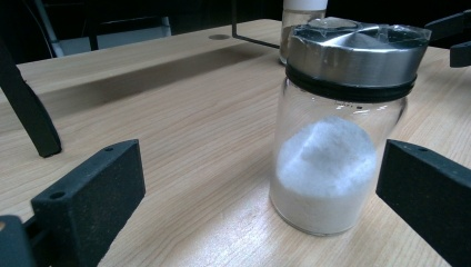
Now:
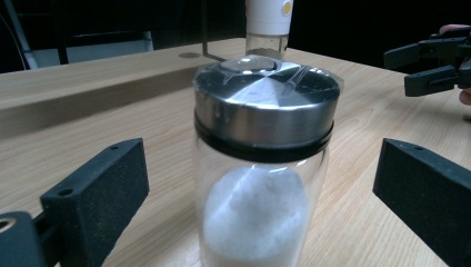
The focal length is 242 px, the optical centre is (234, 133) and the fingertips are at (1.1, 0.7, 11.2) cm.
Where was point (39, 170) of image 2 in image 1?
[111, 138]
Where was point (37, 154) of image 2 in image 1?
[105, 125]
